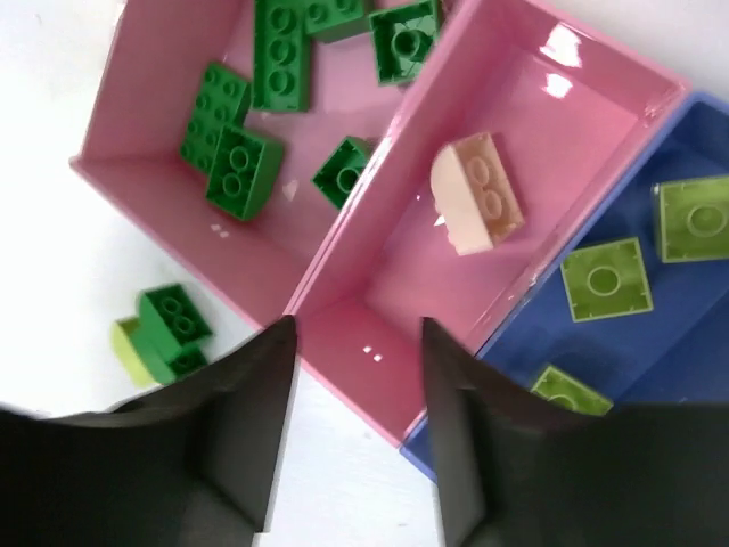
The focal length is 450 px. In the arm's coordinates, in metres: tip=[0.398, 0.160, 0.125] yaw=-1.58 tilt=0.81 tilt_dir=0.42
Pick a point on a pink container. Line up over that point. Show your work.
Pink container: pixel (573, 107)
Spot straight below the gripper: (441, 280)
Offset right in the image ≈ 0.061 m
Offset up in the image ≈ 0.086 m
Image right, in the arm's axes = (cos(yaw), sin(yaw)) = (cos(-1.58), sin(-1.58)) = (-0.009, -1.000)
Image up, in the arm's axes = (-sin(yaw), cos(yaw)) = (1.000, -0.009)
Move = offset right × image right + offset up × image up = 0.061 × (-0.009, -1.000) + 0.086 × (1.000, -0.009) = (0.085, -0.062) m
Goal = tip + move = (0.398, 0.160) + (0.085, -0.062) = (0.483, 0.098) m
Distance to move = √(0.085² + (-0.062)²) = 0.105 m
Lined up before moving (within 0.02 m)? 0.105 ≥ 0.02, so no
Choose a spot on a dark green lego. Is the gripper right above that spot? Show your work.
Dark green lego: pixel (244, 173)
Spot straight below the gripper: (441, 280)
Offset right in the image ≈ -0.113 m
Offset up in the image ≈ 0.058 m
Image right, in the arm's axes = (cos(yaw), sin(yaw)) = (cos(-1.58), sin(-1.58)) = (-0.009, -1.000)
Image up, in the arm's axes = (-sin(yaw), cos(yaw)) = (1.000, -0.009)
Move = offset right × image right + offset up × image up = -0.113 × (-0.009, -1.000) + 0.058 × (1.000, -0.009) = (0.059, 0.112) m
Goal = tip + move = (0.398, 0.160) + (0.059, 0.112) = (0.457, 0.272) m
Distance to move = √(0.059² + 0.112²) = 0.127 m
Lined up (within 0.02 m)? 0.127 ≥ 0.02, so no
